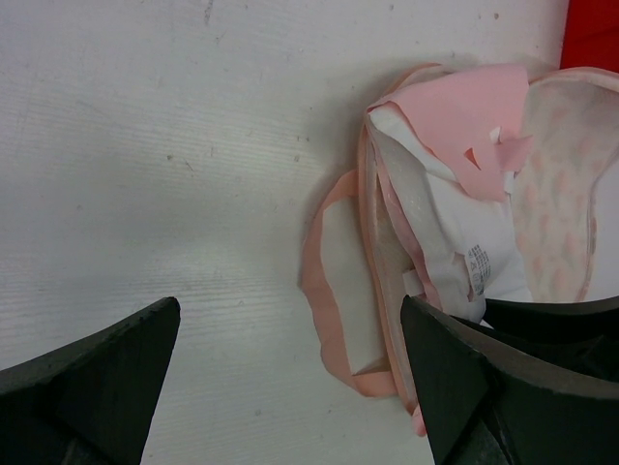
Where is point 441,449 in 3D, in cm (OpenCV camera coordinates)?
(3.5, 6.0, 10.5)

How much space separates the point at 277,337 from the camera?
0.275 metres

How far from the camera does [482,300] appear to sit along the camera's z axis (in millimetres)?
280

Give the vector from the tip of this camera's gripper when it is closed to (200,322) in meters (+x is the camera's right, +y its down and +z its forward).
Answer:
(-0.066, 0.032, 0.096)

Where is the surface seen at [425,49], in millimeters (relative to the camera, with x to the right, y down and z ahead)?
(89, -151, 305)

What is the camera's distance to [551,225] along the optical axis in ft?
1.452

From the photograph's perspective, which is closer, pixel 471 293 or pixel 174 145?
pixel 174 145

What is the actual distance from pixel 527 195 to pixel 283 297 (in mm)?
302

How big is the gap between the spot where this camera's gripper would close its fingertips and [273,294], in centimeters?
12.3

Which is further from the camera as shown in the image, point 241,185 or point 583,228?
point 583,228

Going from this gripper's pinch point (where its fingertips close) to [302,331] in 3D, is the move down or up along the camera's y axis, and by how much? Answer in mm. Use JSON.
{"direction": "down", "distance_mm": 48}

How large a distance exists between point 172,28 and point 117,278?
0.146 meters

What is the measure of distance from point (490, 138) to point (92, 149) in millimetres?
273

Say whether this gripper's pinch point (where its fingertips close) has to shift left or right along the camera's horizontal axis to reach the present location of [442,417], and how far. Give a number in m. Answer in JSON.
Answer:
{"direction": "right", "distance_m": 0.043}

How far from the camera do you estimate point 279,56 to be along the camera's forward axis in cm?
24.5

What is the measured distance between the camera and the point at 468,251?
26.5 centimetres

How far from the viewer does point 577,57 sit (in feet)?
1.271

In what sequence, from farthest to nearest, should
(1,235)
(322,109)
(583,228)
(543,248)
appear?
(583,228) > (543,248) > (322,109) > (1,235)

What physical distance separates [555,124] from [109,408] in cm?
48.0

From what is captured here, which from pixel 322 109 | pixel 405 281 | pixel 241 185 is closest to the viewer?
pixel 241 185

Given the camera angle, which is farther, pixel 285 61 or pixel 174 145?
pixel 285 61

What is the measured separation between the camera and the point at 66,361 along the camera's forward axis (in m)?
0.083

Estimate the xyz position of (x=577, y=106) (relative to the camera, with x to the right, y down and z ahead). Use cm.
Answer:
(29.2, -14.4, 41.5)

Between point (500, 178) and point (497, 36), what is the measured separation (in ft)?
0.523

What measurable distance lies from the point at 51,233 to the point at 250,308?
0.411 ft

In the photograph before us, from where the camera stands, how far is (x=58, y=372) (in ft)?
0.249

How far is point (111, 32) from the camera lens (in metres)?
0.197
